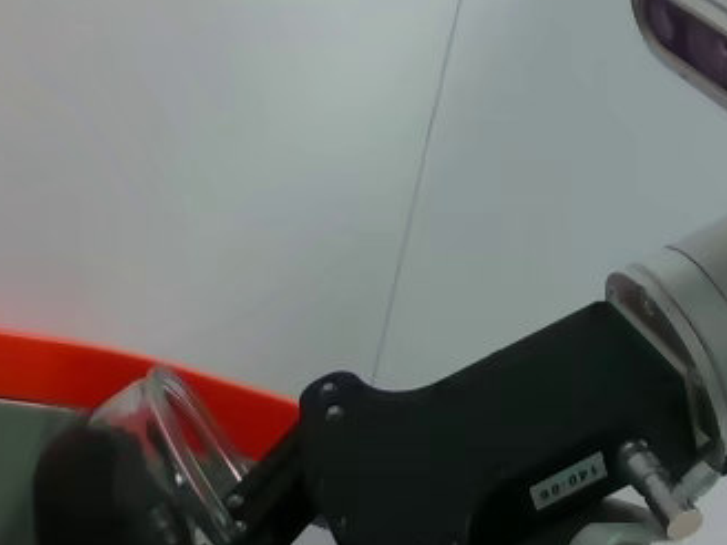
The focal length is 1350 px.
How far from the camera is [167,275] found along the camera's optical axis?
1.738 ft

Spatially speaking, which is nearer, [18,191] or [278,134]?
[18,191]

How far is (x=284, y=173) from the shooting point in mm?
568

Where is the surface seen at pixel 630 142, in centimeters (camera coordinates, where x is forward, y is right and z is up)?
(76.9, 15.0, 7.3)

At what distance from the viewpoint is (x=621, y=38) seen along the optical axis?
74.0 centimetres

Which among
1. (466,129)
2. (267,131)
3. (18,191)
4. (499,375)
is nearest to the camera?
(499,375)

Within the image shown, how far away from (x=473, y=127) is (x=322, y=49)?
115 millimetres

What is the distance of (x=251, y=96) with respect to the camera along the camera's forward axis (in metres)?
0.55

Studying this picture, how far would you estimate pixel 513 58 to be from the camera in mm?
672

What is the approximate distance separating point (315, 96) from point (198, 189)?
7.3 centimetres

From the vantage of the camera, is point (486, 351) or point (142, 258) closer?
point (142, 258)

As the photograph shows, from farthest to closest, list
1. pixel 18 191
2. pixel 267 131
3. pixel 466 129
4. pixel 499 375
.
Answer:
1. pixel 466 129
2. pixel 267 131
3. pixel 18 191
4. pixel 499 375

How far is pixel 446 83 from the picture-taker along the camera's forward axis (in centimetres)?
63.7

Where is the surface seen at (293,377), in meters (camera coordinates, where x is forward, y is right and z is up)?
(0.595, -0.031, -0.047)

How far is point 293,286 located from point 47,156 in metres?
0.14

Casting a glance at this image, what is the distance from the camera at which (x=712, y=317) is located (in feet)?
1.06

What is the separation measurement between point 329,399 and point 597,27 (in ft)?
1.36

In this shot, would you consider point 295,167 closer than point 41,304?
No

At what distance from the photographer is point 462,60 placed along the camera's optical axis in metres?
0.64

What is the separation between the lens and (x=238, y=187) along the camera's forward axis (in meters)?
0.55

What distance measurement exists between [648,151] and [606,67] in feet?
0.23

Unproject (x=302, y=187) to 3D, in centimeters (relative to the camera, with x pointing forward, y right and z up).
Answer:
(57.8, -2.6, 3.7)

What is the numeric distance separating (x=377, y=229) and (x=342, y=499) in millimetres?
287
